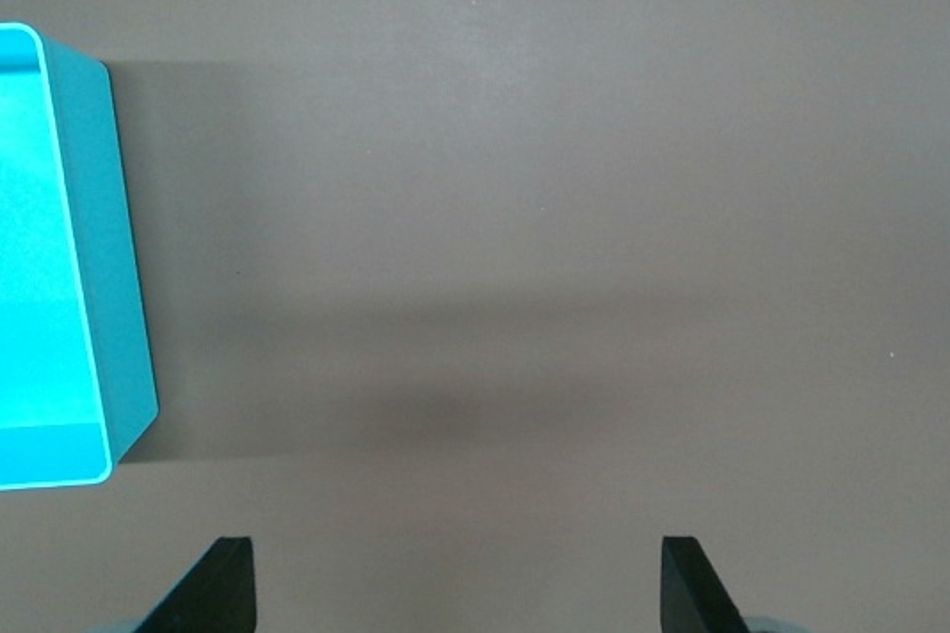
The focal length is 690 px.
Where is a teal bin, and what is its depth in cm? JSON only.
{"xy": [41, 377], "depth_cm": 59.0}
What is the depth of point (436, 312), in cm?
59.7
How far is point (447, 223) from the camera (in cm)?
58.2
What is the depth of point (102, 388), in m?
0.495
